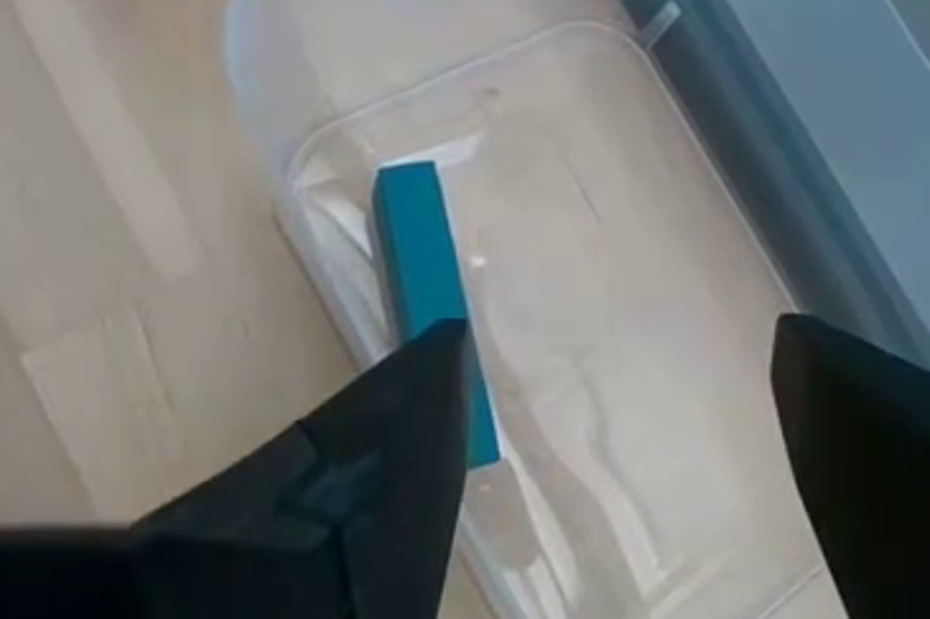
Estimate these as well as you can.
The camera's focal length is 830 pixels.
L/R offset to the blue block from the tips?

left: 4 centimetres

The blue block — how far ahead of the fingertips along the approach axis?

9 centimetres

